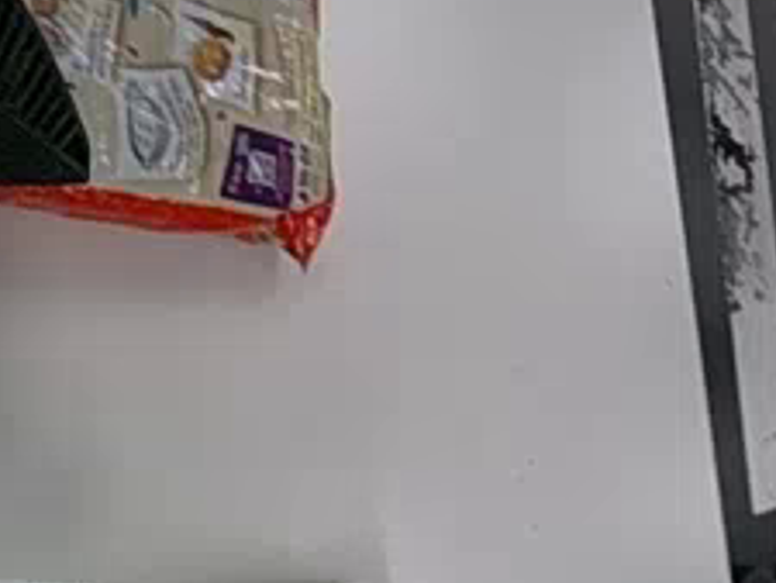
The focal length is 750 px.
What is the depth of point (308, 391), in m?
0.33
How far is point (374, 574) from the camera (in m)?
0.35
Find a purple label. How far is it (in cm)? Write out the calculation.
Pixel: (260, 181)
Opposite edges: (255, 201), (270, 137)
Apparent size = sqrt((270 - 255)**2 + (201 - 137)**2) = 66 px
True size ~ 2.4 cm
Depth = focal length * true size / apparent size = 750 * 2.4 / 66 = 27.3 cm
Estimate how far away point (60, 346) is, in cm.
26.6
